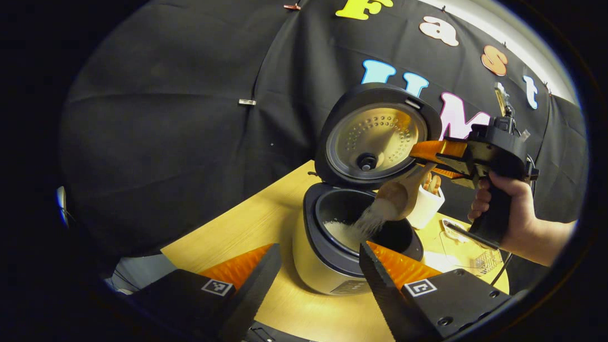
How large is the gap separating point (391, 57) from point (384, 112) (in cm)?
69.8

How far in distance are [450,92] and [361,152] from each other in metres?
0.760

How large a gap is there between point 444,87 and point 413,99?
2.342 ft

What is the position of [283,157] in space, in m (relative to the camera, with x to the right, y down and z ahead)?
(-0.109, -0.082, 0.944)

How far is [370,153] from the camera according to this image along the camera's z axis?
336mm

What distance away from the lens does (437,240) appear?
0.464 m

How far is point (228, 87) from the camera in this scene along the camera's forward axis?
2.179 ft

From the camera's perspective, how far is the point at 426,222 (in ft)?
1.612

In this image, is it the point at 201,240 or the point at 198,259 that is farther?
the point at 201,240

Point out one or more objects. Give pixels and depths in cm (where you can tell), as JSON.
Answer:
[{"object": "clear plastic container", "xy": [465, 247]}, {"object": "rice cooker", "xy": [321, 264], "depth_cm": 20.0}, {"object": "white chopstick holder", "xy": [428, 212], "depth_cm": 47.7}, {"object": "wooden spoon", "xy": [402, 195]}]

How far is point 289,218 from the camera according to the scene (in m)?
0.449

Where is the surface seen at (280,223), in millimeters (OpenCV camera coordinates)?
(-59, 149, 423)

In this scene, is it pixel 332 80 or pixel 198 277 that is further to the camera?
pixel 332 80

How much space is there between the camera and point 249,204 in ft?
1.498

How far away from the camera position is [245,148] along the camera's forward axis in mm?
918

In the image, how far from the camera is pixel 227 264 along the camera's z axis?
0.103 m

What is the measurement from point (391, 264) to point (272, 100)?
0.918m

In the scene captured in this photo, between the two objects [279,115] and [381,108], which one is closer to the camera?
[381,108]
